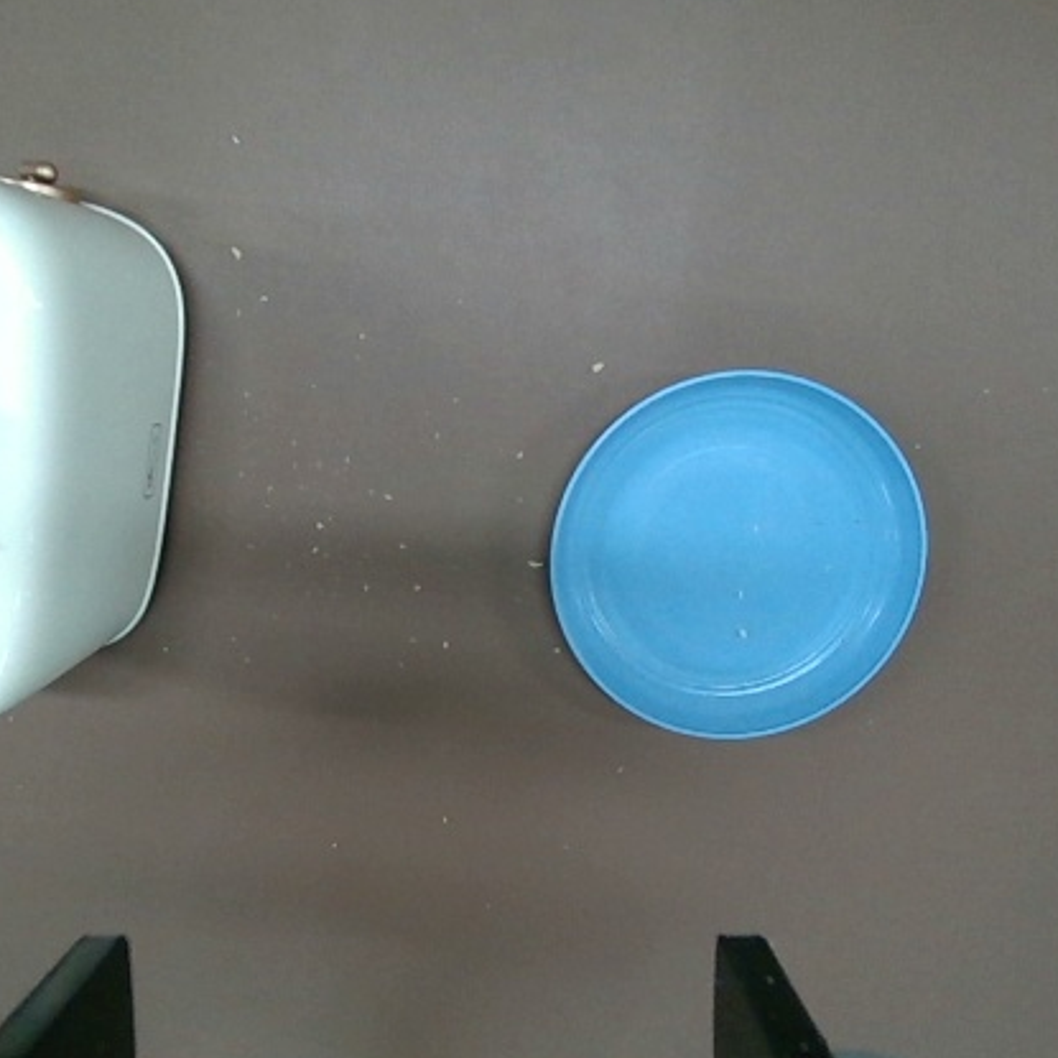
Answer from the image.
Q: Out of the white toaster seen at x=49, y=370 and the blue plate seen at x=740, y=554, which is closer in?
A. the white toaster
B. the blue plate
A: A
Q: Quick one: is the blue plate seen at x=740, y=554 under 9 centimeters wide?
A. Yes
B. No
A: B
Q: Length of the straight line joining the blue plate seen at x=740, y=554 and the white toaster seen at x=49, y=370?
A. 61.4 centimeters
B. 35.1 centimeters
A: B
